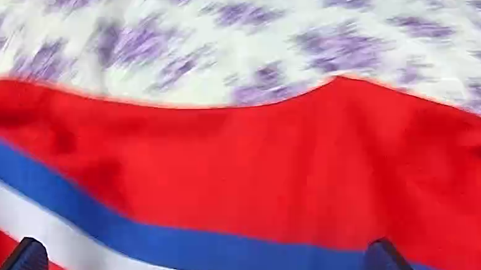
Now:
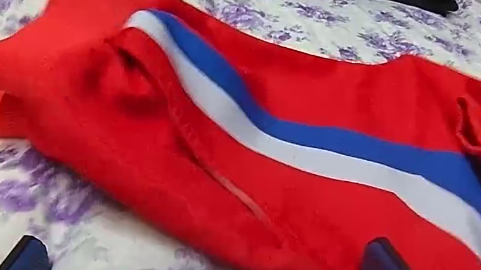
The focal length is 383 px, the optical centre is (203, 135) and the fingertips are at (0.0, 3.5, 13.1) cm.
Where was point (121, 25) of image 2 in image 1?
out of view
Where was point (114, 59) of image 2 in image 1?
out of view
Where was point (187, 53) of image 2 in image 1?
[3, 178]
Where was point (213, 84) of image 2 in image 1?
[36, 209]
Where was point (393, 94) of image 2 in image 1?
[300, 153]
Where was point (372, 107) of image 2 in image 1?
[265, 183]
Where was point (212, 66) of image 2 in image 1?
[36, 184]
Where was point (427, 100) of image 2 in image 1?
[352, 153]
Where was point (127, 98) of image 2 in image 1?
out of view
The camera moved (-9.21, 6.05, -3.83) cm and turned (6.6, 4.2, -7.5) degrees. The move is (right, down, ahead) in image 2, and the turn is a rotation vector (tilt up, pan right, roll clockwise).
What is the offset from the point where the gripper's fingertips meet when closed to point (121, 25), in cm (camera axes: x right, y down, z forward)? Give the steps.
Match in image 1: out of view, so can't triangulate
Depth ≈ 15.2 cm
Right of the camera ≈ -3.4 cm
Down from the camera ≈ -4.6 cm
From the fingertips = (right, down, depth) - fingertips = (-3.4, -4.6, 15.2) - (0.0, 3.5, 13.1) = (-3.4, -8.1, 2.1) cm
If I closed now, would that point be between the fingertips? no
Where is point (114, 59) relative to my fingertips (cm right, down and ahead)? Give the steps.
Match in image 1: out of view, so can't triangulate
Depth ≈ 13.6 cm
Right of the camera ≈ -3.3 cm
Down from the camera ≈ -2.8 cm
From the fingertips = (right, down, depth) - fingertips = (-3.3, -2.8, 13.6) - (0.0, 3.5, 13.1) = (-3.3, -6.3, 0.5) cm
If I closed now, would that point be between the fingertips? no
